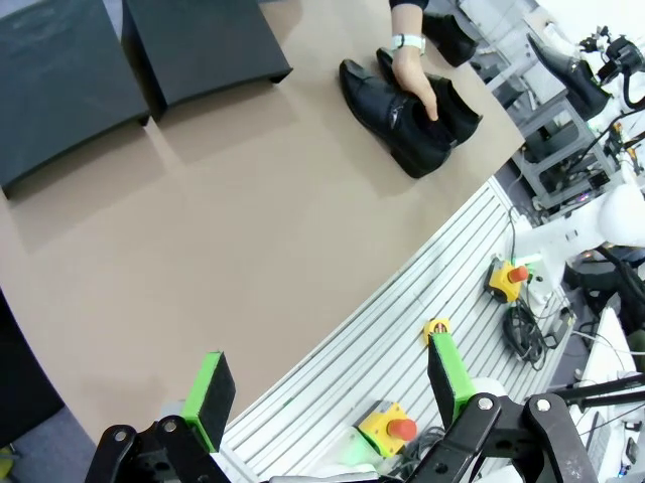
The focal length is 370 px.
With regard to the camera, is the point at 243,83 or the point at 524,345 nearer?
the point at 243,83

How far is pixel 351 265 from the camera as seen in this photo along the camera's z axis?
537mm

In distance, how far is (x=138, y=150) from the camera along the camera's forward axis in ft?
1.448

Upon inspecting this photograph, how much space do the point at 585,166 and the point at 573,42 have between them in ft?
3.289

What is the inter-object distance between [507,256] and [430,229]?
440 millimetres

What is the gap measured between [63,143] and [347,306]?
0.429 m

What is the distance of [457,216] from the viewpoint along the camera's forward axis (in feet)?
2.915

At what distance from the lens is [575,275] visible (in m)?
2.382

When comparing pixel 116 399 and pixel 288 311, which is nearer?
pixel 116 399

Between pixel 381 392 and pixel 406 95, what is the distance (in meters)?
0.545

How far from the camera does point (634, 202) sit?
602mm

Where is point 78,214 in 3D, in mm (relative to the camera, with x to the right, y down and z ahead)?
(-307, -41, 381)

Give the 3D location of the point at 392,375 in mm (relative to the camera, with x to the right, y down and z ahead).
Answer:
(129, 246, 668)

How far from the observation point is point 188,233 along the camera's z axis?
443 millimetres

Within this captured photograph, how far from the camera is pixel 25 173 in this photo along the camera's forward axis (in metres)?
0.308

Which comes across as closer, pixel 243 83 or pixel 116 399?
pixel 116 399

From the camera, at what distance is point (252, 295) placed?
456 millimetres
